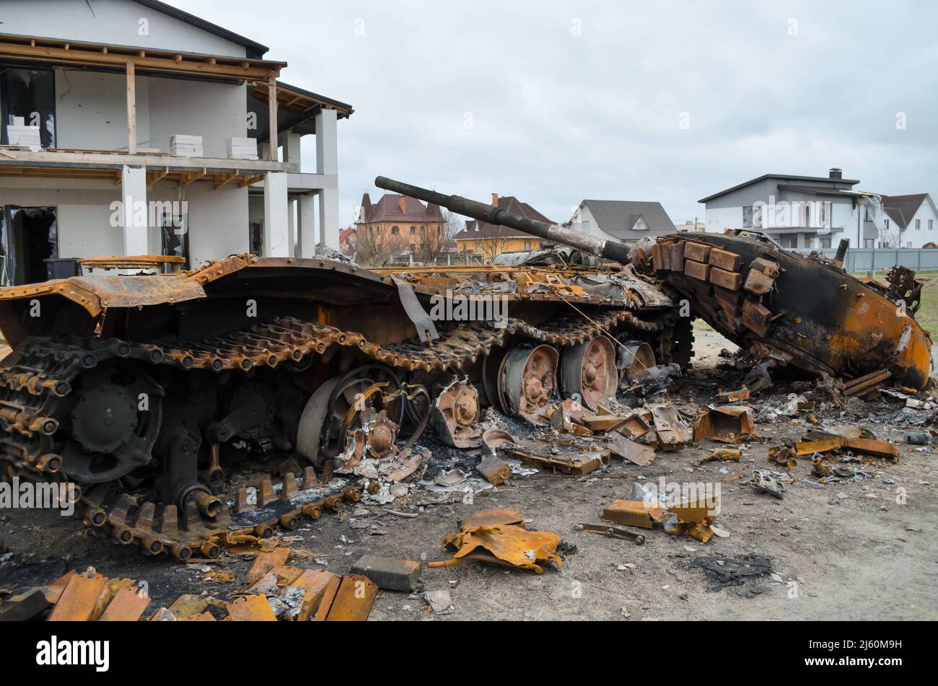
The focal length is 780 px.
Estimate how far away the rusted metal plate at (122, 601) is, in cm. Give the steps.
Edges: (100, 620), (150, 599)
Real size ~ 26.4 cm
Size in the image = sqrt((150 - 100)**2 + (620 - 599)**2) = 54 px
Distance = focal length * real size / size in the image = 780 * 26.4 / 54 = 381.3 cm
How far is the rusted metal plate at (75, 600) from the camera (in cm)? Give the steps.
Edges: (48, 620), (108, 579)
Real size ~ 35.3 cm
Size in the image = sqrt((108 - 48)**2 + (620 - 579)**2) = 73 px
Distance = focal length * real size / size in the image = 780 * 35.3 / 73 = 377.2 cm
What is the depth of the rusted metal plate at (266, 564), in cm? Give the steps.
Edges: (246, 578), (290, 549)
Real size ~ 31.7 cm
Size in the image = sqrt((290 - 246)**2 + (578 - 549)**2) = 53 px
Distance = focal length * real size / size in the image = 780 * 31.7 / 53 = 466.5 cm
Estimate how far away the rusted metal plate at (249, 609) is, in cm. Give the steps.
Edges: (227, 607), (271, 607)
Real size ~ 22.6 cm
Size in the image = 271 - 227 = 44 px
Distance = focal length * real size / size in the image = 780 * 22.6 / 44 = 400.6 cm
